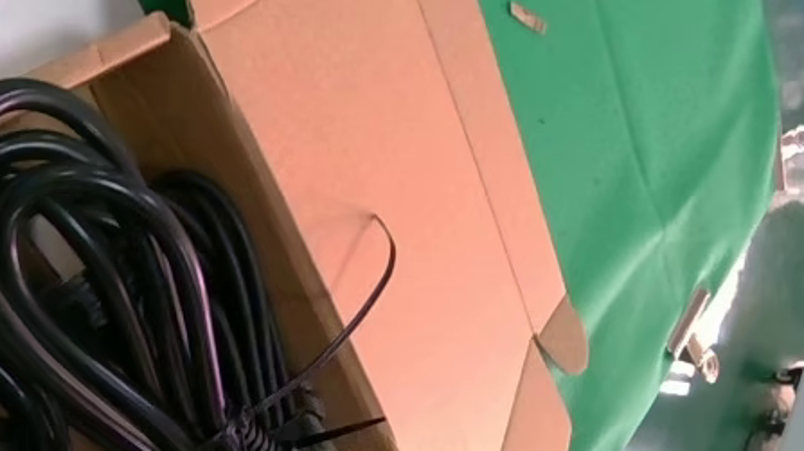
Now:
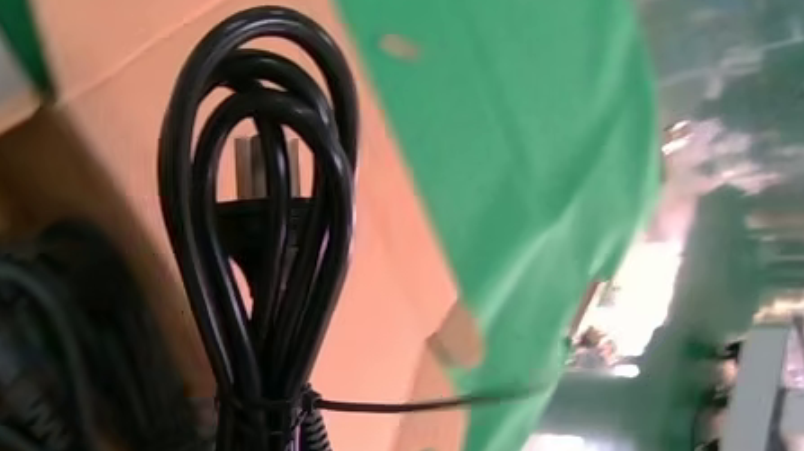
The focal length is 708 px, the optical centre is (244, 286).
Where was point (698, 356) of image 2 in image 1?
[753, 379]
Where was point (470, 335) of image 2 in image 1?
[576, 339]
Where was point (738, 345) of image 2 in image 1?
[799, 371]
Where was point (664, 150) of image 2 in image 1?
[782, 155]
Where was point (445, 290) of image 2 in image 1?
[556, 284]
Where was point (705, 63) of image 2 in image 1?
[788, 72]
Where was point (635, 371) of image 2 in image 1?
[687, 389]
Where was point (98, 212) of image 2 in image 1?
[221, 168]
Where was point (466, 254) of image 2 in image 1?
[576, 251]
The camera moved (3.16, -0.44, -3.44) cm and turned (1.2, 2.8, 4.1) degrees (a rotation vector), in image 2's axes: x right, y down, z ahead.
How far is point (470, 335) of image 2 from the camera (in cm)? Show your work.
Same point in image 1: (576, 339)
Lens distortion: small
With the camera's turn undone = (576, 339) rotated by (-1.2, -2.8, -4.1) degrees = (539, 330)
Disparity in x = 539 - 470 = 69 px
Pixels from centre = 539 - 244 = 295 px
Depth = (focal length * move right - pixels from centre * move ahead) / disparity = (708 * 3.16 - 295 * (-3.44)) / 69 = (2237.28 - (-1014.8)) / 69 = 3252.08 / 69 = 47.1 cm
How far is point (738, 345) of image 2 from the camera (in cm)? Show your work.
Same point in image 1: (799, 371)
Lens distortion: too large to triangulate
Depth: about 320.0 cm
